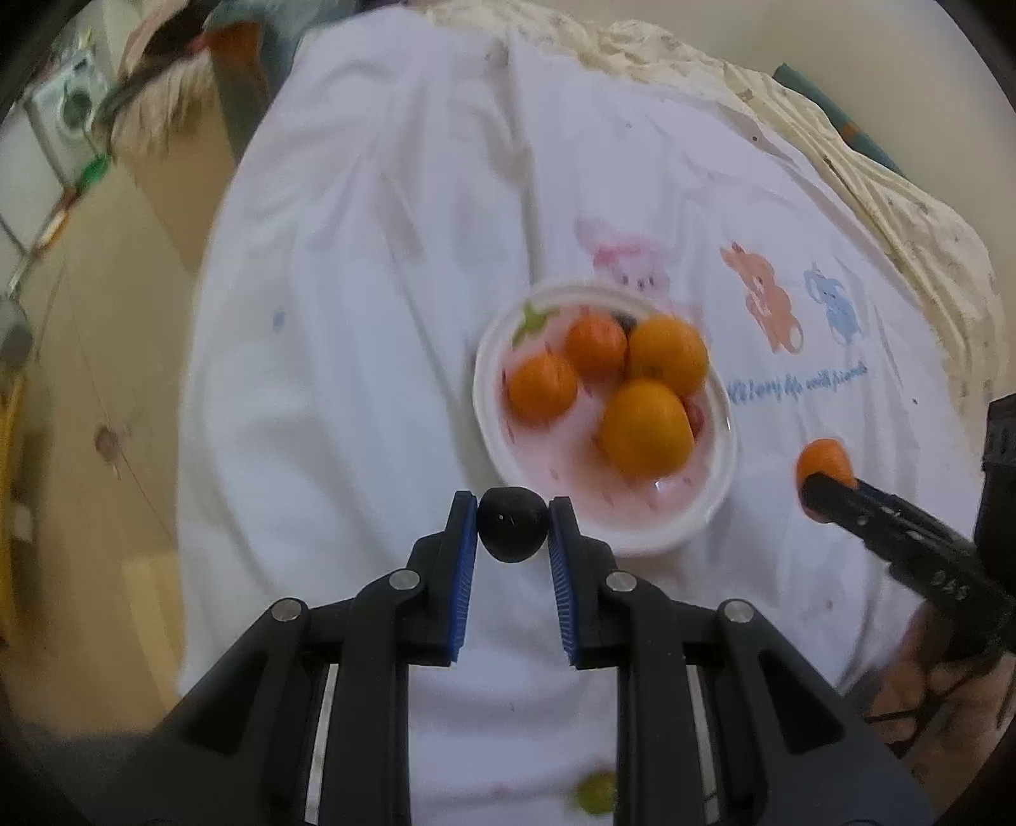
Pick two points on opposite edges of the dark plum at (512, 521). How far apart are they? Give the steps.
Physical span ≈ 2.4 cm
Edges: (512, 487), (512, 563)
Apparent span = 563 - 487 = 76 px
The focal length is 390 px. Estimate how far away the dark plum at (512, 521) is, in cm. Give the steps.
Depth = focal length × physical span / apparent span = 390 × 2.4 / 76 = 12.3 cm
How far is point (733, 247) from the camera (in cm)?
36.4
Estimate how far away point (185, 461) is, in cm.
19.1
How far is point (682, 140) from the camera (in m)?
0.436
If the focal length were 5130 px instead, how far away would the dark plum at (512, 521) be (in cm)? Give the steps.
Depth = focal length × physical span / apparent span = 5130 × 2.4 / 76 = 162.0 cm
